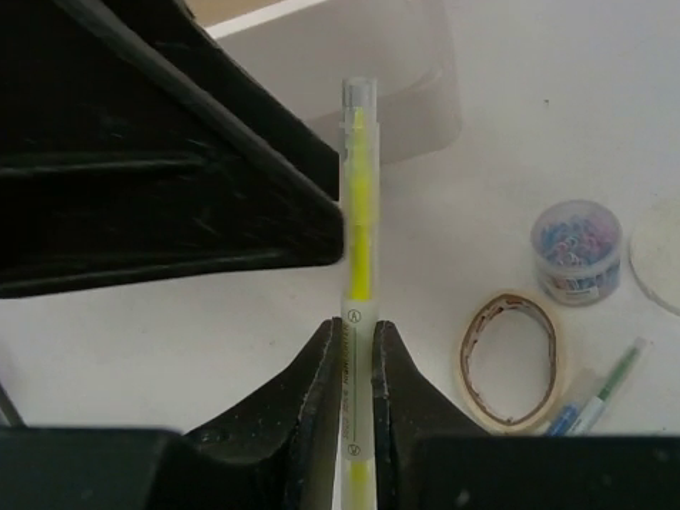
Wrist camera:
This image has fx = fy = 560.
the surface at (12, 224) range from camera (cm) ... 12
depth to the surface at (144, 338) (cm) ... 54
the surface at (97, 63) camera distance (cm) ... 11
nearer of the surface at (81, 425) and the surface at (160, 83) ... surface at (160, 83)
